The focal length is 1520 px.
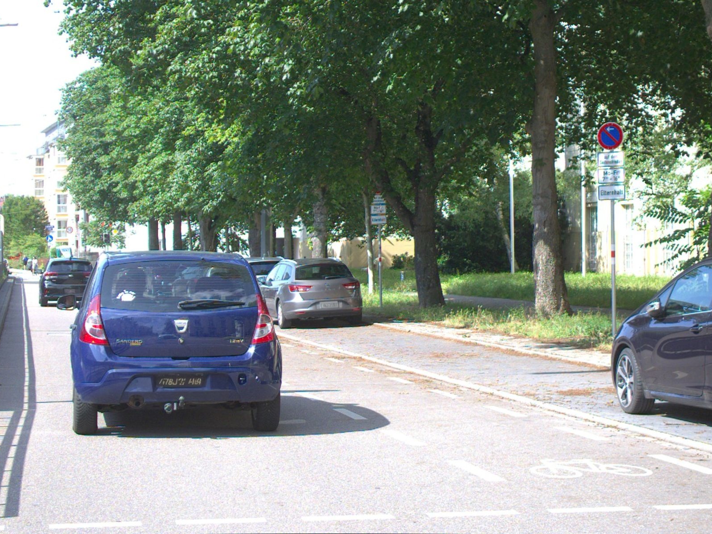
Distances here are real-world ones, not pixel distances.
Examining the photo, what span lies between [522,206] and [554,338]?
48.7 m

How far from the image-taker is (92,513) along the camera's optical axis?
8.61 meters

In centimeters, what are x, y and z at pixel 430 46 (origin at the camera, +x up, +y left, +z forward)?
(407, -138, 2835)

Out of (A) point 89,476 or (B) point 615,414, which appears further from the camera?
(B) point 615,414

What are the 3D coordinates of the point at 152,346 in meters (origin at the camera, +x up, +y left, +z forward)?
(-0.60, 1.54, 11.55)

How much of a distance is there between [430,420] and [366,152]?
2290 centimetres

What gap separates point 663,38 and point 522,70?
8.41ft

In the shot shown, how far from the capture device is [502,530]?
8.26 m

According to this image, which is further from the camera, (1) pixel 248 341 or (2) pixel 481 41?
(2) pixel 481 41

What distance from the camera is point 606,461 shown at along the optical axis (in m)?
10.9

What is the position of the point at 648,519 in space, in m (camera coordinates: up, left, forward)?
(-1.40, -1.63, 8.54)

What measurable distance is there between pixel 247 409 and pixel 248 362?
588mm

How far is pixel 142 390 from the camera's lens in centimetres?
1159

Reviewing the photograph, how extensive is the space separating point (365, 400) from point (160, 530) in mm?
7739

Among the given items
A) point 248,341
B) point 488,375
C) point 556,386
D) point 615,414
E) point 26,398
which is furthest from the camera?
point 488,375

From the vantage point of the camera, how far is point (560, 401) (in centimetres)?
1552

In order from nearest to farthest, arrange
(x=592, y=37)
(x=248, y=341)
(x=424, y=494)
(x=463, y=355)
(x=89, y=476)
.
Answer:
(x=424, y=494)
(x=89, y=476)
(x=248, y=341)
(x=463, y=355)
(x=592, y=37)

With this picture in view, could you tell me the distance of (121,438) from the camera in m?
12.2

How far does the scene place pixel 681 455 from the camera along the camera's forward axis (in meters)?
11.3

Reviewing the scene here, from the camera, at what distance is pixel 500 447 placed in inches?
461

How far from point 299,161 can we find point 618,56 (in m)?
7.95

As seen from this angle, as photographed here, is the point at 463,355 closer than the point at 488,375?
No

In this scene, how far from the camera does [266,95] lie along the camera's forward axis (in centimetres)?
3093
